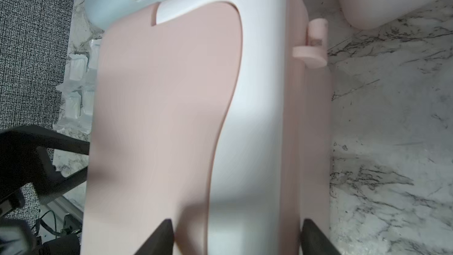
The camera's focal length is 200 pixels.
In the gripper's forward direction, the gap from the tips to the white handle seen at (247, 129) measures 1.4 centimetres.
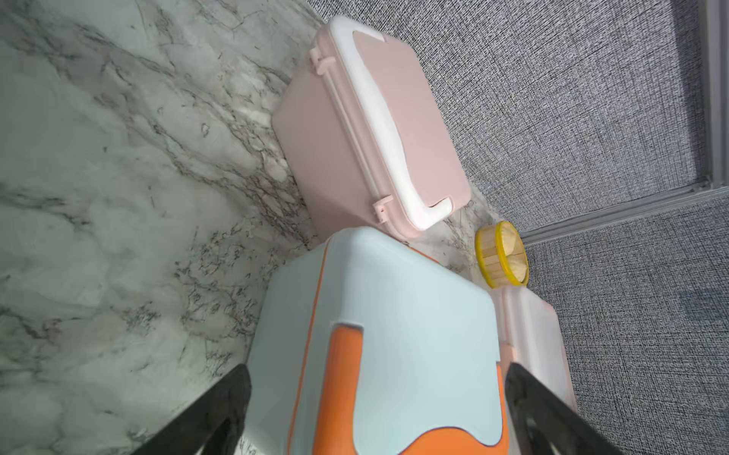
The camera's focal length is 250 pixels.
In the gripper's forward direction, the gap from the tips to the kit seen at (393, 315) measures 7.0 centimetres.
